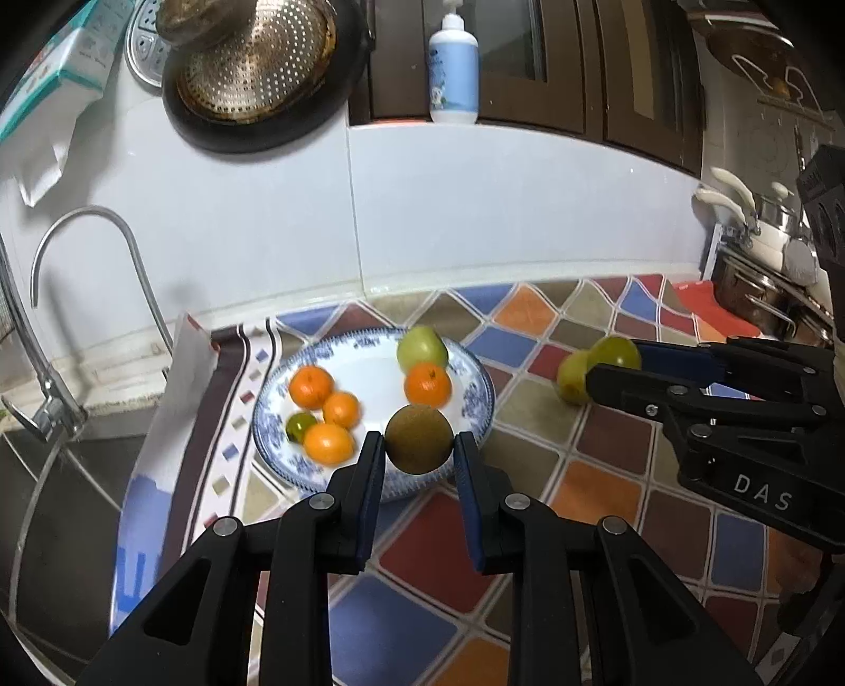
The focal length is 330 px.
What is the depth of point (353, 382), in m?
0.32
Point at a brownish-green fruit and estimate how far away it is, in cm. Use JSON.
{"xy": [418, 434], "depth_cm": 11.3}
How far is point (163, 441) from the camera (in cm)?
23.0
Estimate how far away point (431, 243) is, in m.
0.38
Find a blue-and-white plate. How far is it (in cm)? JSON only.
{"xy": [362, 363], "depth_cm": 34.0}
